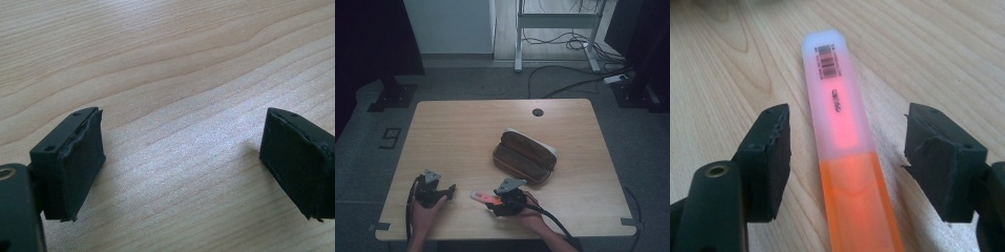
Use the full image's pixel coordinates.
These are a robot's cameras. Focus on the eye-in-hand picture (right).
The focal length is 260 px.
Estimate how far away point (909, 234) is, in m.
0.100
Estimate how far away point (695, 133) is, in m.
0.138
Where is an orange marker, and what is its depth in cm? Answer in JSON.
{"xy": [843, 138], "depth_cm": 11.1}
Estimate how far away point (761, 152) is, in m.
0.068
